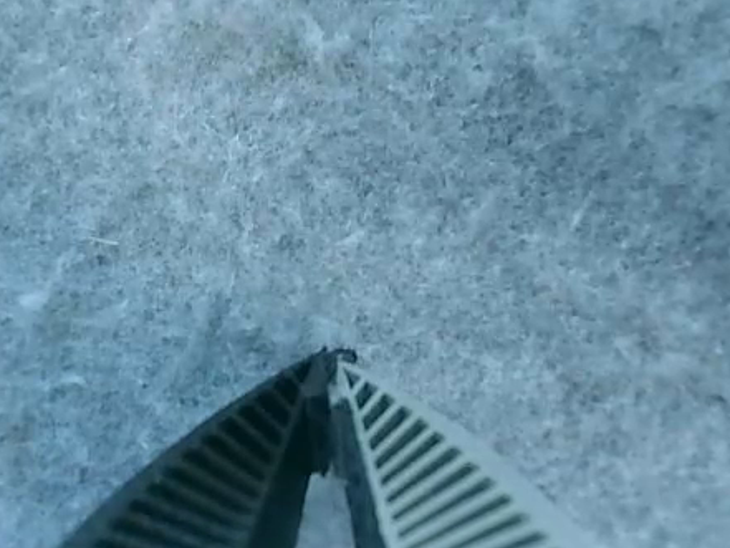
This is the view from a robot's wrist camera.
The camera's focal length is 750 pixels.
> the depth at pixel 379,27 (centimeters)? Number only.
13.9
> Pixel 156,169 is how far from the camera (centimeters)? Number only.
14.3
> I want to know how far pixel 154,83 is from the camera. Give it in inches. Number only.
5.7
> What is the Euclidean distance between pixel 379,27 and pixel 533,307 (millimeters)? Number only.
59
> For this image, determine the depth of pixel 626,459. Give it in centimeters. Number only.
12.8
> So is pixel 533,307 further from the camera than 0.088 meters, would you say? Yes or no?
yes
